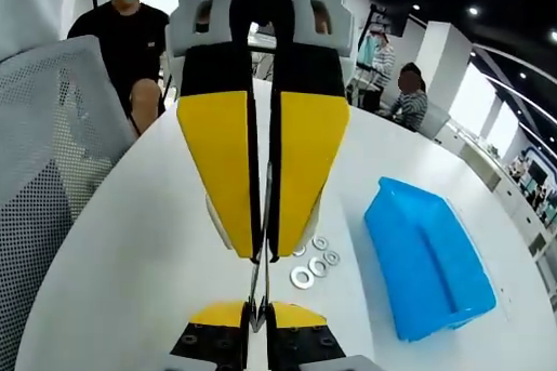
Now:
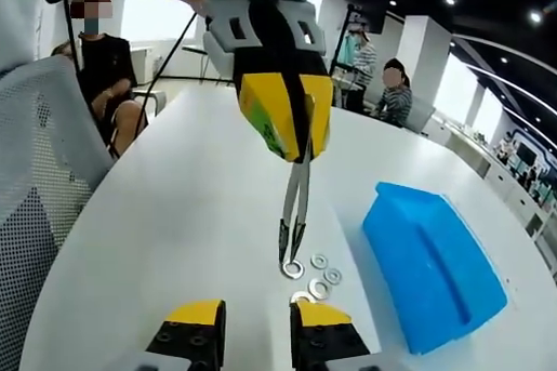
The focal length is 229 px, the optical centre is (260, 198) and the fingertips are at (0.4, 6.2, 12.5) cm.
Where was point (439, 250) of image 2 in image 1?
[436, 248]
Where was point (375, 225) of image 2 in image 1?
[376, 216]
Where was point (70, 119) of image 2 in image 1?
[93, 95]
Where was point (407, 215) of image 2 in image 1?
[407, 211]
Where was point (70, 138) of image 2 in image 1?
[91, 114]
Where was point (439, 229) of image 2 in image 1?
[437, 228]
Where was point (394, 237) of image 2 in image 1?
[392, 229]
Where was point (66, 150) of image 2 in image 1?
[84, 127]
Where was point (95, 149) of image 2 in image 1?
[118, 125]
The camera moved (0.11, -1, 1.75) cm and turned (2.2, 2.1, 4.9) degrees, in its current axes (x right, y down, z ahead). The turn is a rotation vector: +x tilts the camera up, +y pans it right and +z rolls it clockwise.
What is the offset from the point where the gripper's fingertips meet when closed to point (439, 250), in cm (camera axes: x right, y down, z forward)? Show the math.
Match in image 1: (436, 248)
Lens distortion: too large to triangulate
Estimated depth: about 21.2 cm
Right of the camera: about 22.1 cm
Down from the camera: about 6.4 cm
Offset = (right, down, depth) - fingertips = (22.1, 6.4, 21.2) - (0.4, 6.2, 12.5) = (21.7, 0.2, 8.7) cm
Between the fingers? no
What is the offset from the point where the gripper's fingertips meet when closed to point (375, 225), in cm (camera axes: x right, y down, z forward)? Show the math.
Match in image 1: (376, 216)
Lens distortion: too large to triangulate
Estimated depth: about 20.8 cm
Right of the camera: about 11.6 cm
Down from the camera: about 2.7 cm
Offset = (right, down, depth) - fingertips = (11.6, 2.7, 20.8) - (0.4, 6.2, 12.5) = (11.2, -3.5, 8.3) cm
Between the fingers? no
